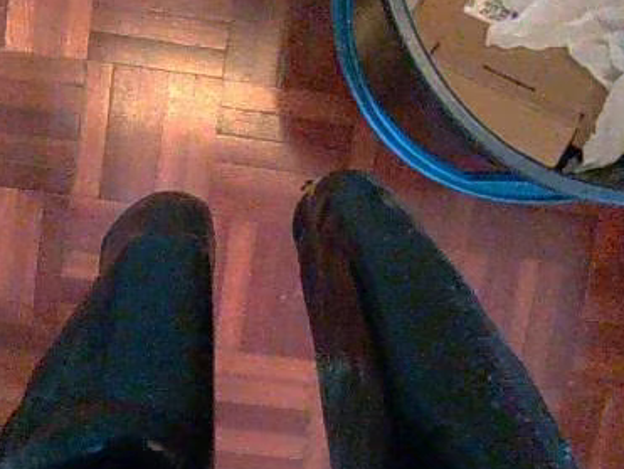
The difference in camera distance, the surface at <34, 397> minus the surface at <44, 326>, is -563mm.
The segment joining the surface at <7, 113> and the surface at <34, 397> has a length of 608mm.
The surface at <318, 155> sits 641mm from the camera.
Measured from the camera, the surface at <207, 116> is 624mm away.
